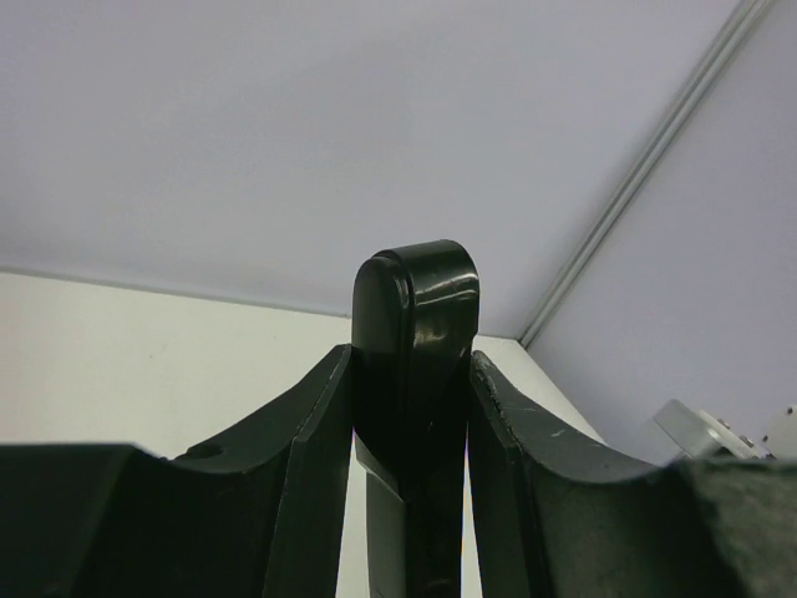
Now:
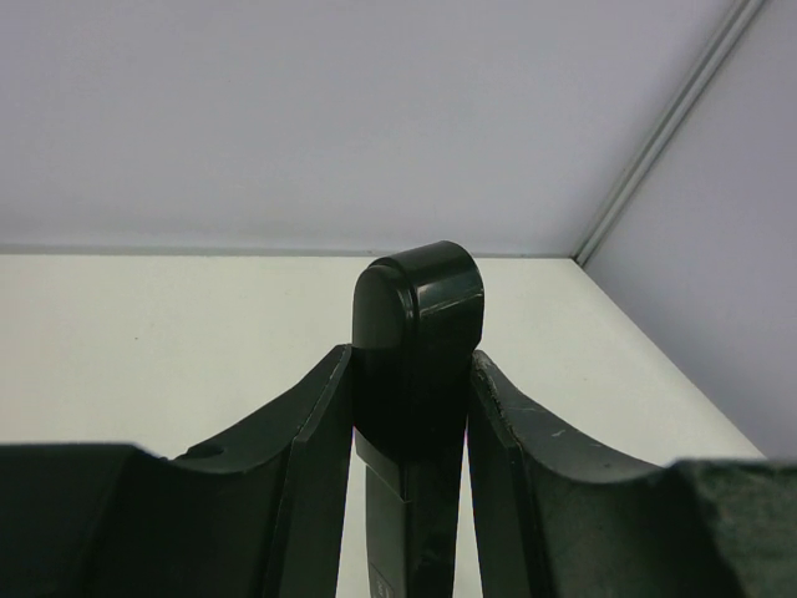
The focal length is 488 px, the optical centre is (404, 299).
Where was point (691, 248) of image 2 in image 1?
[614, 335]
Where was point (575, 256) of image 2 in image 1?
[520, 338]
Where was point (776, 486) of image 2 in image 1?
on the gripper
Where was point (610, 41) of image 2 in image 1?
[549, 167]
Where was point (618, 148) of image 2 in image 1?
[556, 250]
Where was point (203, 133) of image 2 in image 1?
[227, 201]
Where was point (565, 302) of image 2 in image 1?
[509, 372]
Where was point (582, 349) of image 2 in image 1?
hidden
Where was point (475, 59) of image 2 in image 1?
[445, 169]
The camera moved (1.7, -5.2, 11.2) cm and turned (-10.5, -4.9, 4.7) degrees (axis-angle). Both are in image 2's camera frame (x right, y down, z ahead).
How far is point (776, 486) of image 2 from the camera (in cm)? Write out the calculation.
Same point in image 1: it moves with the camera, so can't triangulate
Estimated depth ≈ 3.2 cm
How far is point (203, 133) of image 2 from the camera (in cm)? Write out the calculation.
Same point in image 1: (227, 201)
Lens distortion: small
Corrected for the turn = (227, 201) rotated by (10.5, 4.9, -4.7) degrees = (254, 122)
Disparity in x = 254 − 203 = 51 px
Pixels from centre = 254 − 404 = -150 px
Depth = (focal length × move right − pixels from centre × move ahead) / disparity = (488 × 1.7 − (-150) × 11.2) / 51 = (829.6 − (-1680)) / 51 = 2509.6 / 51 = 49.2 cm
